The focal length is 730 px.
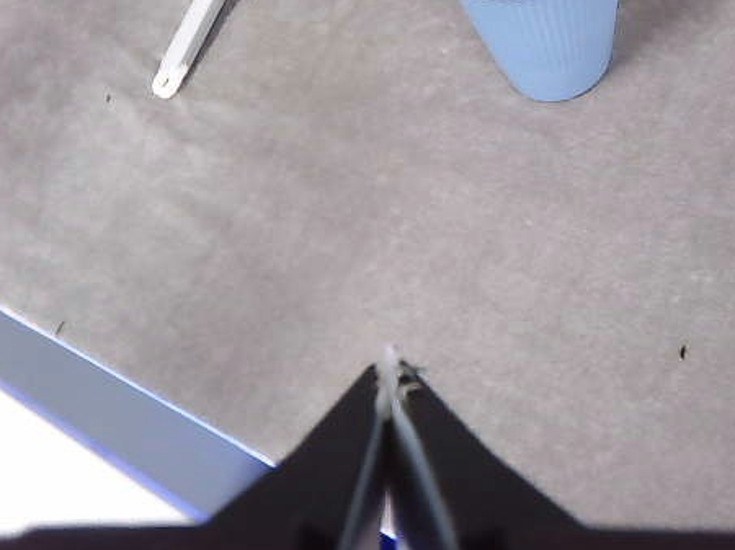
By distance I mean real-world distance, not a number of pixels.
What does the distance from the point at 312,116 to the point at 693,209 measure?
0.718ft

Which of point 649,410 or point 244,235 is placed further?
point 244,235

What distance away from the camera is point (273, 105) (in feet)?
1.480

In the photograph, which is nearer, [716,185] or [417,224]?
[716,185]

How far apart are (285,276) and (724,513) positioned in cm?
24.1

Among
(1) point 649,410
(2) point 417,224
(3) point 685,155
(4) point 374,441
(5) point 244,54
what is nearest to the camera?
(4) point 374,441

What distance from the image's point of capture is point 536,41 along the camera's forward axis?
1.063 ft

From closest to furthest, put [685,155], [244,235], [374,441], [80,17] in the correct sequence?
[374,441], [685,155], [244,235], [80,17]

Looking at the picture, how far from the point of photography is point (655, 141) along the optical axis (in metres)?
0.361

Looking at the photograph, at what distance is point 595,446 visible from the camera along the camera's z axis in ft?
1.084

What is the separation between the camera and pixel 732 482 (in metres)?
0.308

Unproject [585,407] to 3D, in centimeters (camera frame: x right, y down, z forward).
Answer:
(9.9, 6.0, 33.6)

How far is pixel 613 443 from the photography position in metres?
0.328

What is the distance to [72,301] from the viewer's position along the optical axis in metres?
0.457

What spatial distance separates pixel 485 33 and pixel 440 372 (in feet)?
0.537

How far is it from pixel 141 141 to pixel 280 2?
0.127 meters

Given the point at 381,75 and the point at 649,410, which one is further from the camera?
the point at 381,75

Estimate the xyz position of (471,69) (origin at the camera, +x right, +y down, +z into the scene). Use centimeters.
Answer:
(5.9, -11.7, 41.1)

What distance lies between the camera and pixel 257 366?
0.401m

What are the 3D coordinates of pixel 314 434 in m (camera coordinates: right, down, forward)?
(-0.007, 0.022, 0.102)

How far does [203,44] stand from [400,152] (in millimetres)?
170

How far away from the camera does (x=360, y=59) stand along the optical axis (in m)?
0.439

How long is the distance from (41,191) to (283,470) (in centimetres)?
45.8
